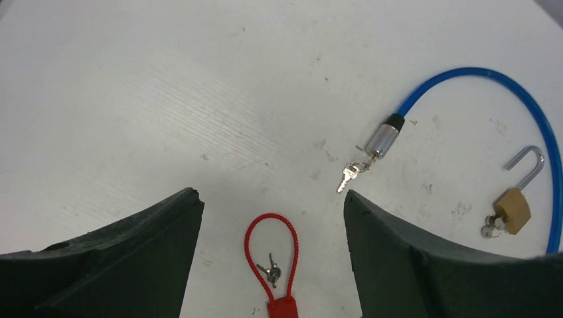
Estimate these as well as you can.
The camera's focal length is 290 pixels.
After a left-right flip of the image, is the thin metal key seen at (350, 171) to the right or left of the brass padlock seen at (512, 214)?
right

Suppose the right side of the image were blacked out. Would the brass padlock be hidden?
yes

